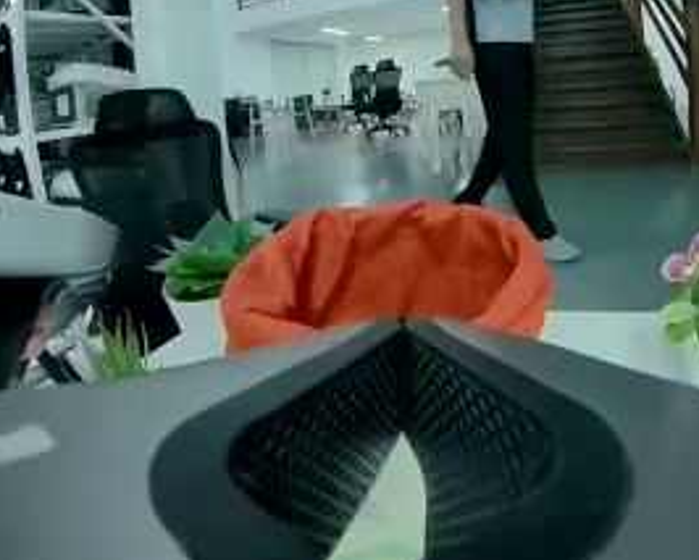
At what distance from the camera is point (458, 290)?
300 mm

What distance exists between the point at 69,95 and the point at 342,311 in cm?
155.5

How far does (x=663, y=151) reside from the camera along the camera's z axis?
2.11m

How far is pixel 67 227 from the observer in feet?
0.54

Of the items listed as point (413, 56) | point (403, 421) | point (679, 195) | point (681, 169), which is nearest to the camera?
point (403, 421)

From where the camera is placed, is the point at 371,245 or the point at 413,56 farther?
the point at 413,56

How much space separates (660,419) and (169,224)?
1.45 meters

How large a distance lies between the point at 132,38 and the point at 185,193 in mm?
684

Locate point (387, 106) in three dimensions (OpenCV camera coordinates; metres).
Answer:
(0.424, -2.032, 4.409)

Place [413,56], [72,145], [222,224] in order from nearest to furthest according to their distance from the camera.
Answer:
1. [222,224]
2. [72,145]
3. [413,56]

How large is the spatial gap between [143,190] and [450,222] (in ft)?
4.17

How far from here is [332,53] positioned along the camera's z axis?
5.06 metres

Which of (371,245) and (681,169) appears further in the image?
(681,169)

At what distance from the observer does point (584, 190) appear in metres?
2.13

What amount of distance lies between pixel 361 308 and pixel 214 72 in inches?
60.05

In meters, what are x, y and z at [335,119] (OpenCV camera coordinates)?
(-0.232, -2.050, 4.926)

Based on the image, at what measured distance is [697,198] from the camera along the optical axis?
1680mm

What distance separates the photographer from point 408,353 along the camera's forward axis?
112mm

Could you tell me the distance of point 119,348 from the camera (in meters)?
0.32

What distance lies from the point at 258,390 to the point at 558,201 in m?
2.39

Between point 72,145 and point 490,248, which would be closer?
point 490,248

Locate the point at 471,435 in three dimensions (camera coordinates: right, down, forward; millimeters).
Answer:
(26, 37, 92)

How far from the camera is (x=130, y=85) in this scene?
135.1cm
